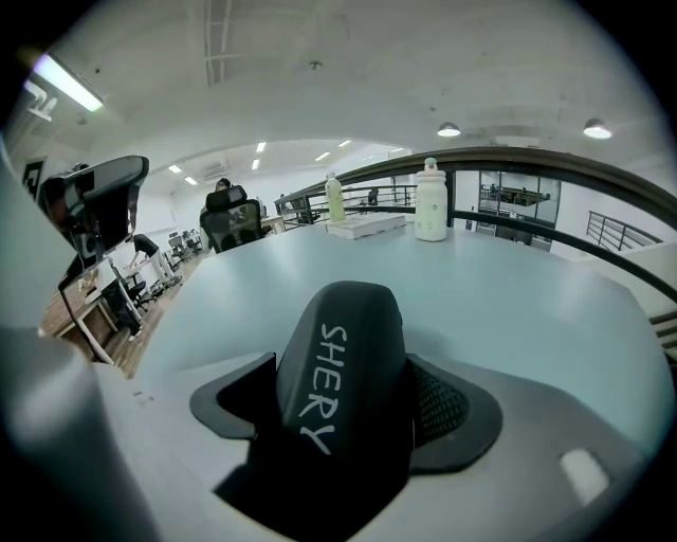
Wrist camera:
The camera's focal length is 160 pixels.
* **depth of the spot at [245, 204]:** 47 inches
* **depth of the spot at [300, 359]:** 3 inches
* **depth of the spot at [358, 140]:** 114 inches
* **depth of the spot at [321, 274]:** 12 inches
